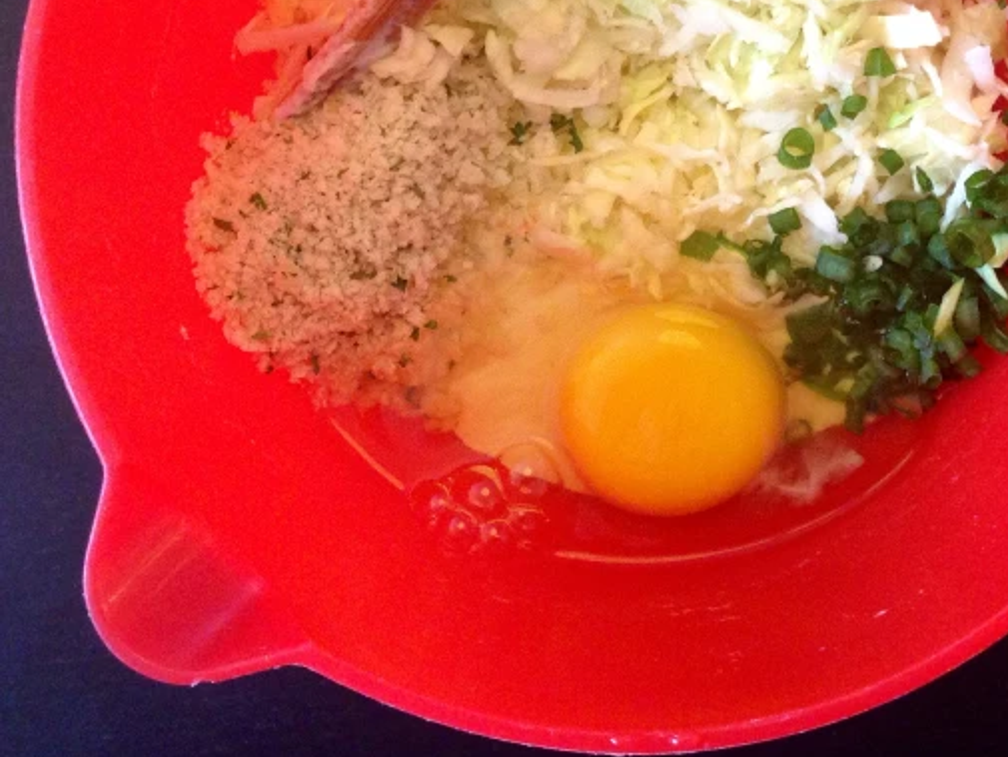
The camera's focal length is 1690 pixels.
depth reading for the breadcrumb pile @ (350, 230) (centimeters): 30
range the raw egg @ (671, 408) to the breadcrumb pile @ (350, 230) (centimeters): 6
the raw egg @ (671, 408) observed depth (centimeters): 30
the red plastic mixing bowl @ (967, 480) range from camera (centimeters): 30
